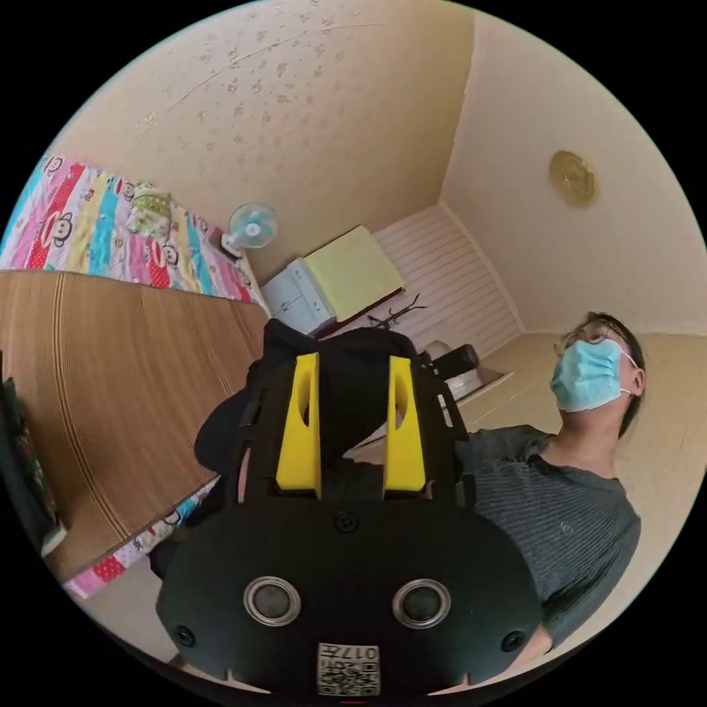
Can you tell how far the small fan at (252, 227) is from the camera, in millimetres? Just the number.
1065

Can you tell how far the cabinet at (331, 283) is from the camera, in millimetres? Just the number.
2306

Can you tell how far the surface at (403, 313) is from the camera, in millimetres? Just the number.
2447

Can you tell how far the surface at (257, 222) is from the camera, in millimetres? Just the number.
1055

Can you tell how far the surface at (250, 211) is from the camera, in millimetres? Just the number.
1023

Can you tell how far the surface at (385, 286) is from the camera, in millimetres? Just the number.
2264

